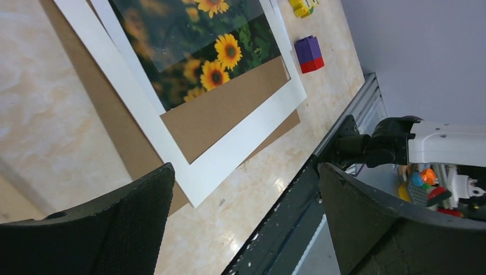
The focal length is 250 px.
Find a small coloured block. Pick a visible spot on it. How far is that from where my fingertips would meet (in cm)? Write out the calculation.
Where the fingertips would meet: at (247, 169), depth ≈ 14.9 cm
Small coloured block: at (308, 50), depth ≈ 45.1 cm
Forward = object depth - fingertip depth = 45.1 - 14.9 = 30.2 cm
Right of the fingertips ≈ 11.1 cm
Down from the fingertips ≈ -17.9 cm
Straight-line distance = √(forward² + right² + down²) = √(30.2² + 11.1² + (-17.9)²) = 36.8 cm
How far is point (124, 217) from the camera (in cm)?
8.7
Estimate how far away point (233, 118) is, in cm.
35.6
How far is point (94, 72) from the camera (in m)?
0.242
